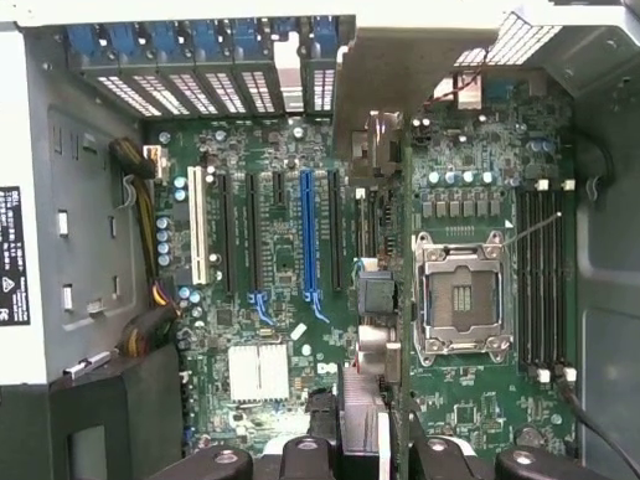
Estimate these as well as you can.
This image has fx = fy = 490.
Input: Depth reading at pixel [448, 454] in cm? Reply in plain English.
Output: Maybe 10.4 centimeters.
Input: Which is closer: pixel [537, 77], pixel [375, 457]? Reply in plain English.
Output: Pixel [375, 457] is in front.
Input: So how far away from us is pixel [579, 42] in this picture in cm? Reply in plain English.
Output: That's 27.7 centimeters.
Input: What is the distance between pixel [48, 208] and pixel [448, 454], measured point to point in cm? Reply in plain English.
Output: Close to 21.9 centimeters.
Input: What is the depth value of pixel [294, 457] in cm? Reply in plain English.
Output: Somewhere near 10.0 centimeters.
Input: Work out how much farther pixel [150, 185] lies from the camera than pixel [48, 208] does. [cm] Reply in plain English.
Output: It's 12.7 centimeters deeper.
